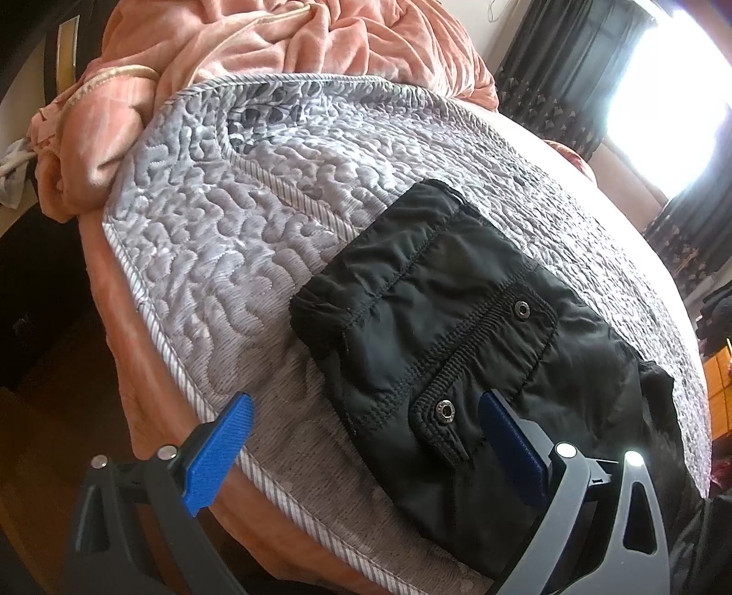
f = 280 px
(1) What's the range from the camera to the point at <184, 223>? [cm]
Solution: About 17.8 centimetres.
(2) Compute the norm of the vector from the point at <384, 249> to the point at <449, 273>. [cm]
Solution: About 4.0 centimetres.
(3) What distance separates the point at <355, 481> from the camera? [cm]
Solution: About 12.1 centimetres.
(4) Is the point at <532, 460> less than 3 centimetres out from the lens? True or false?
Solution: False.
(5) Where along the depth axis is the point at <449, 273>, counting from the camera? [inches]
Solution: About 6.1 inches.
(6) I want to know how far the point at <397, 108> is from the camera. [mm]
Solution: About 395 millimetres.
